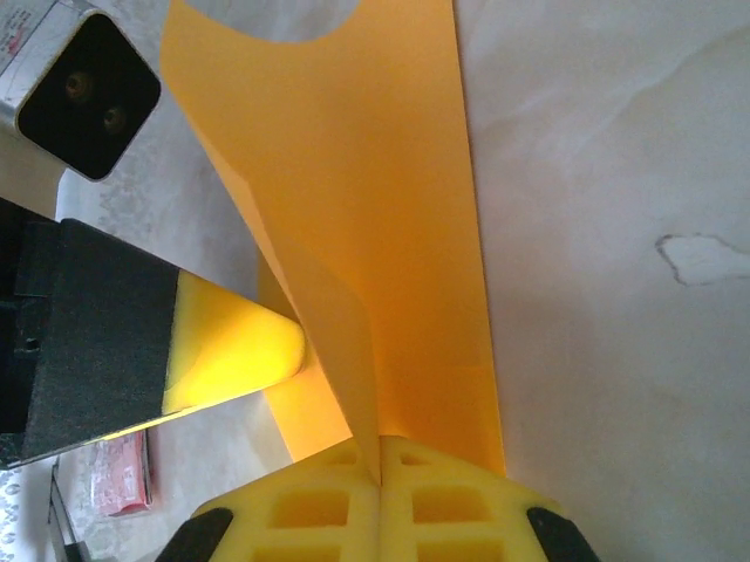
1. Say whether the thin orange-yellow paper sheet at x=332, y=135 is less than 4 cm from the pincer tips.
a: Yes
b: No
b
